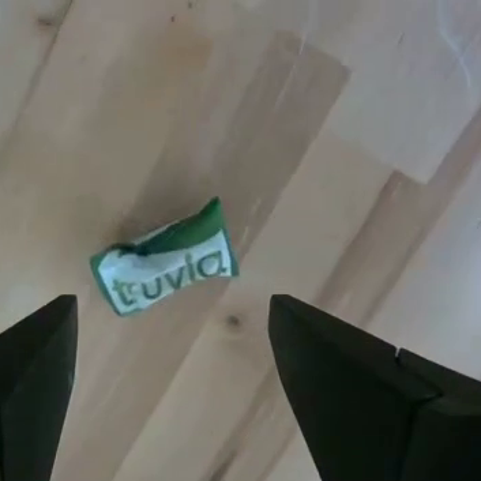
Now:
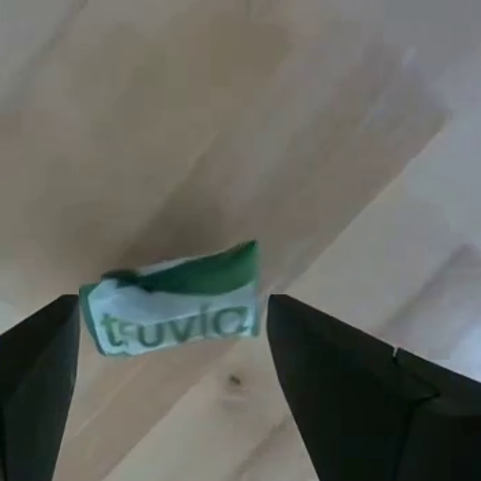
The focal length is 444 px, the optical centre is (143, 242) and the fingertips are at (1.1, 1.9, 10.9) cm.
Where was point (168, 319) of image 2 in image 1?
[163, 273]
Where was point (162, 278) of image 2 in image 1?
[152, 243]
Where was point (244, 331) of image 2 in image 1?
[225, 272]
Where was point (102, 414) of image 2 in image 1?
[132, 368]
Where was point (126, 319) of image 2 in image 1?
[131, 281]
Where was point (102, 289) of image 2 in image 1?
[108, 260]
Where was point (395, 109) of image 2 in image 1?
[306, 75]
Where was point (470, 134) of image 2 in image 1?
[371, 81]
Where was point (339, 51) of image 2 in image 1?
[251, 39]
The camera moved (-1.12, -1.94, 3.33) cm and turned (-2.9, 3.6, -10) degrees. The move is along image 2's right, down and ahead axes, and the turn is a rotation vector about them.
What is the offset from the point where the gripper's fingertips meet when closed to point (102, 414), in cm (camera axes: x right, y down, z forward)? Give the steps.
Same point in image 1: (132, 368)
Lens distortion: small
Corrected for the turn = (132, 368) rotated by (2.9, -3.6, 10) degrees = (85, 339)
Shift in y = 339 - 414 = -75 px
Pixels from centre = 339 - 242 = 97 px
Depth = (focal length · move down - pixels from centre · move ahead) / shift = (444 · (-1.94) - 97 · 3.33) / (-75) = (-861.36 - 323.01) / (-75) = -1184.37 / (-75) = 15.8 cm
Right of the camera = (x - centre x) · depth / focal length = (102 - 143) · 15.8 / 444 = -1.5 cm
Down from the camera = (y - centre y) · depth / focal length = (414 - 242) · 15.8 / 444 = 6.1 cm
From the fingertips = (right, down, depth) - fingertips = (-1.5, 6.1, 15.8) - (1.1, 1.9, 10.9) = (-2.6, 4.2, 4.9) cm
Is that point where the fingertips would close? no
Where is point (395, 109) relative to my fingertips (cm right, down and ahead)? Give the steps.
Same point in image 1: (306, 75)
Lens distortion: small
Corrected for the turn = (306, 75) rotated by (2.9, -3.6, 10) degrees = (306, 82)
Shift in x = 306 - 395 = -89 px
Pixels from centre = 306 - 143 = 163 px
Depth = (focal length · move right - pixels from centre · move ahead) / shift = (444 · (-1.12) - 163 · 3.33) / (-89) = (-497.28 - 542.79) / (-89) = -1040.07 / (-89) = 11.7 cm
Right of the camera = (x - centre x) · depth / focal length = (395 - 143) · 11.7 / 444 = 6.6 cm
Down from the camera = (y - centre y) · depth / focal length = (109 - 242) · 11.7 / 444 = -3.5 cm
From the fingertips = (right, down, depth) - fingertips = (6.6, -3.5, 11.7) - (1.1, 1.9, 10.9) = (5.5, -5.4, 0.8) cm
Is that point where the fingertips would close? no
